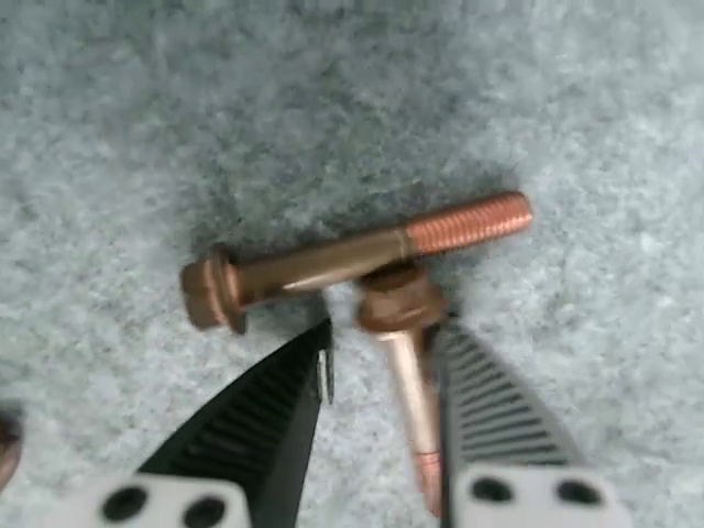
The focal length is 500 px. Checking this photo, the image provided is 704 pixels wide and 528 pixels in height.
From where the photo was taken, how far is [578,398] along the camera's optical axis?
0.131m

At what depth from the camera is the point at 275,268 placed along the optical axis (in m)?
0.101

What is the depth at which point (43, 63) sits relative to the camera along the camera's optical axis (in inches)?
3.62

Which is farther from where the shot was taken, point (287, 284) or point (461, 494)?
point (287, 284)

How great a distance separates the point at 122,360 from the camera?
0.375 feet

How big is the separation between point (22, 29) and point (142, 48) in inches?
0.84

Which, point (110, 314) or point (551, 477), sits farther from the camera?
point (110, 314)

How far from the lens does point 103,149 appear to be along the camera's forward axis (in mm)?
98

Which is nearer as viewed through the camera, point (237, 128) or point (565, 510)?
point (565, 510)

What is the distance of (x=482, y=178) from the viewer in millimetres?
108

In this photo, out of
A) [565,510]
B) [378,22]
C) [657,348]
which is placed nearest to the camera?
[565,510]

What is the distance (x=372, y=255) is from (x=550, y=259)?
0.146ft

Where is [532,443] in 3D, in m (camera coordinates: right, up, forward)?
(0.030, -0.030, 0.082)

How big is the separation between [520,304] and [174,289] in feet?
0.264

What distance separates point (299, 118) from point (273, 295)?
36 mm

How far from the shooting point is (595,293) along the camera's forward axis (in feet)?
0.396

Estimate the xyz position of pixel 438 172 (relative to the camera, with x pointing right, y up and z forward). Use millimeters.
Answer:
(18, 20, 106)

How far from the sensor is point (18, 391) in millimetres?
114

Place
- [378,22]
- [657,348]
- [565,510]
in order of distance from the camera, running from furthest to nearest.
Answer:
1. [657,348]
2. [378,22]
3. [565,510]

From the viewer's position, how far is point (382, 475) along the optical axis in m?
0.133

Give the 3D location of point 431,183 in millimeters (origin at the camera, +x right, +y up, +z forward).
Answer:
(17, 17, 107)

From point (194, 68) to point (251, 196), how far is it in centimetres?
2.6
